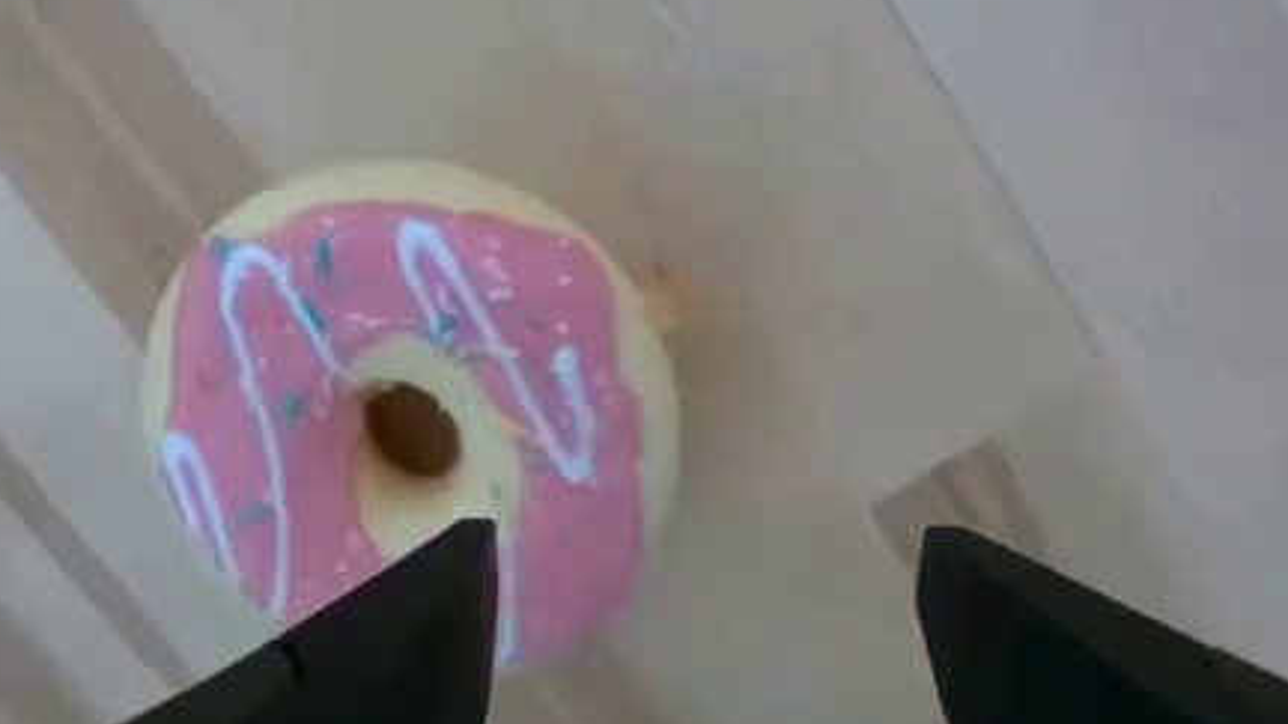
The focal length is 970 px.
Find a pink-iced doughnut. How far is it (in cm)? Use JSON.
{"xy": [392, 275], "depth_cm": 13.2}
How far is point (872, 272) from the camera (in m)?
0.15
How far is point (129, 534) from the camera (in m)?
0.18
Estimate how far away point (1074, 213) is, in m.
0.15
